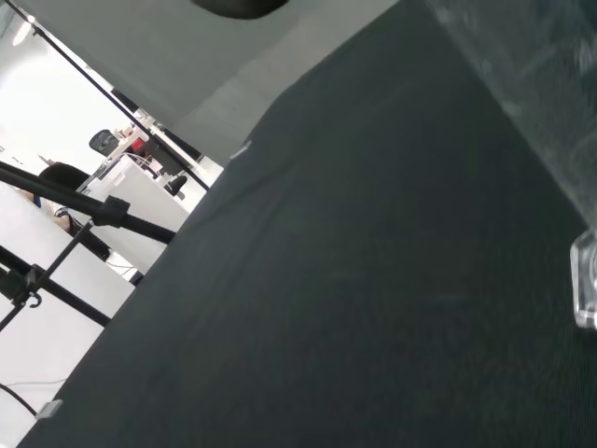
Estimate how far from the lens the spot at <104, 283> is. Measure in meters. 2.868m
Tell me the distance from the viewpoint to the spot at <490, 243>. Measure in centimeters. 24.6cm
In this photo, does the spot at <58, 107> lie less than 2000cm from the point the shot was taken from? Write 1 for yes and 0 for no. 1
